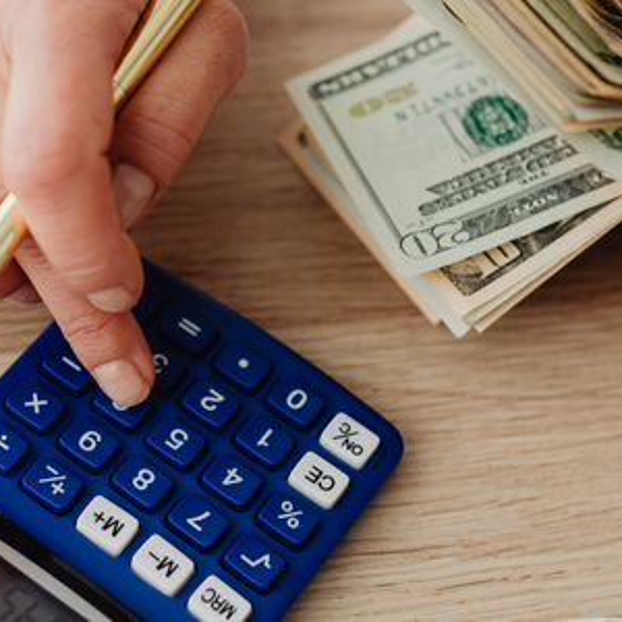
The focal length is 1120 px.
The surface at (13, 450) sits 27.0 cm from the camera.
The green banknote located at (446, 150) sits 31.0 cm from the camera.
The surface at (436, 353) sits 30.0 cm from the camera.
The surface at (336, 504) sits 26.8 cm from the camera.
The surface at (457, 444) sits 28.7 cm from the camera.
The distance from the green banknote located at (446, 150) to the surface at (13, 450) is 14.4 cm.
